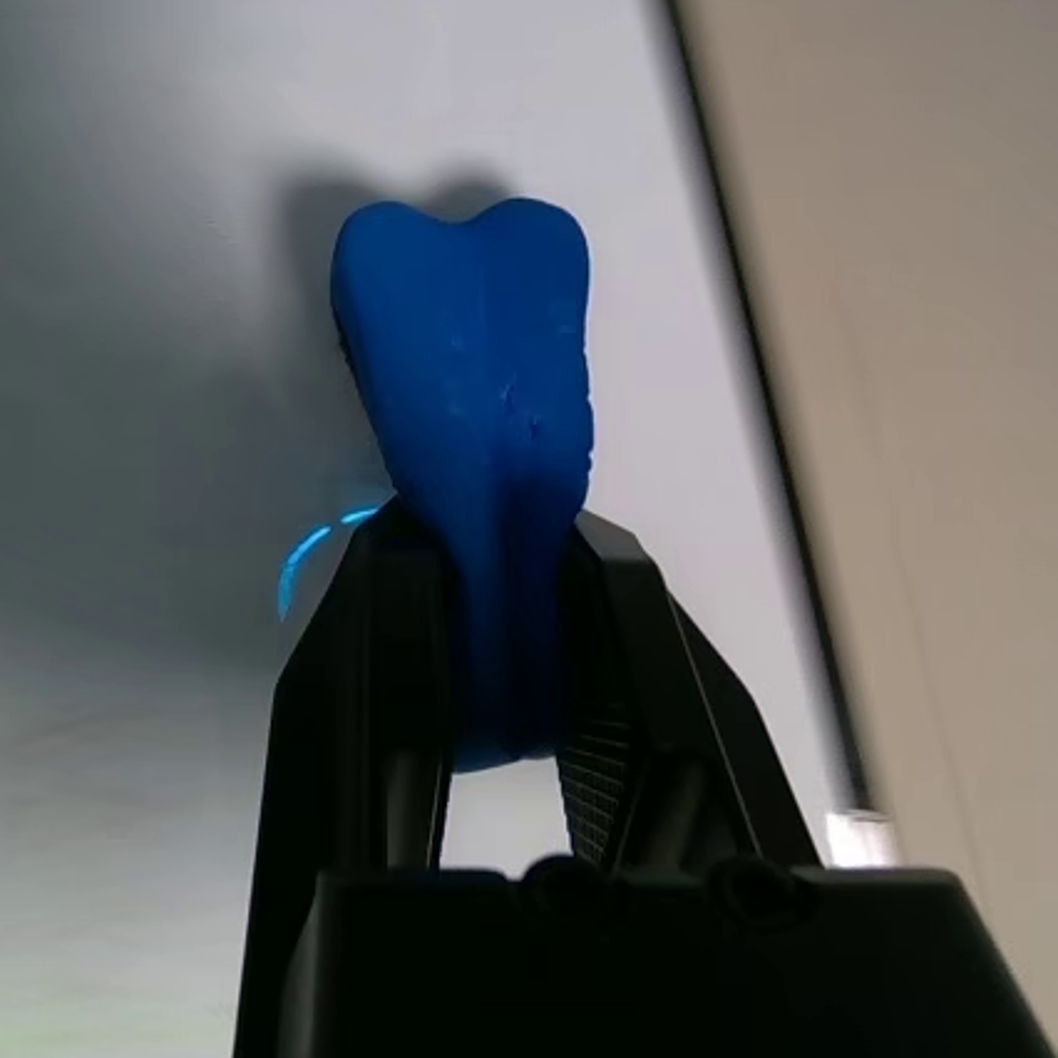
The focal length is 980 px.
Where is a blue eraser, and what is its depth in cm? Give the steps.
Pixel: (473, 401)
Edge pixels: (459, 223), (468, 771)
Size in pixels = √((468 - 459)² + (771 - 223)²) = 548 px
Physical size ≈ 6.8 cm
Distance = focal length × physical size / size in pixels = 980 × 6.8 / 548 = 12.2 cm
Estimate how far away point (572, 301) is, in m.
0.126
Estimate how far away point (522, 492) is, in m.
0.118
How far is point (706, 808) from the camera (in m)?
0.084
